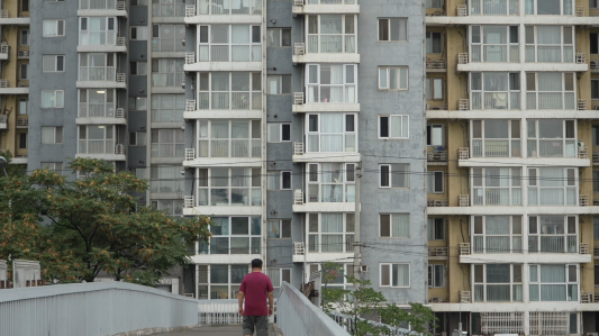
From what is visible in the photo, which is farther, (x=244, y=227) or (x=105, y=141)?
(x=105, y=141)

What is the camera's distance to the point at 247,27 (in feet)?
210

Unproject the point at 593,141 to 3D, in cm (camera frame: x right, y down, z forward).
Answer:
(1798, -165, 6781)

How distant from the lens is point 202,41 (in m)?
64.0

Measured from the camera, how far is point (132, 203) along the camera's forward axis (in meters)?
49.2

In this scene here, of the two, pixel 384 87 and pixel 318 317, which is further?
pixel 384 87

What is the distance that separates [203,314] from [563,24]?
29.0 m

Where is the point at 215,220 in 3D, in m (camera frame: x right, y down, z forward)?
(-4.79, 3.00, 63.29)

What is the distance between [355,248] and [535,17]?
706 inches

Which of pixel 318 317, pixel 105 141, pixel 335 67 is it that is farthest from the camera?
pixel 105 141

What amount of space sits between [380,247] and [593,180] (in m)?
15.0

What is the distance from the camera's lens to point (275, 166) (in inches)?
2520

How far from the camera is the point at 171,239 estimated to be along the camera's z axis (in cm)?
4855

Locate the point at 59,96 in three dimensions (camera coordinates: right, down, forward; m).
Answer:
(-16.21, -4.85, 75.22)

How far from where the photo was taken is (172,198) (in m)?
79.6

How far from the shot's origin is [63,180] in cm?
4999

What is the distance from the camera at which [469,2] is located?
65978 millimetres

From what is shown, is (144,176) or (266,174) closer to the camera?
(266,174)

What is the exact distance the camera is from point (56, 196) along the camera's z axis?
47430 millimetres

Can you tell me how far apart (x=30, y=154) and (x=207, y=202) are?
18.0 metres

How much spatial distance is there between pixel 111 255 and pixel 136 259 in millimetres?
1383

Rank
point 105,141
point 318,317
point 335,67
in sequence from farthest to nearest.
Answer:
point 105,141, point 335,67, point 318,317

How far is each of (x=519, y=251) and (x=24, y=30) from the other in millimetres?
38527
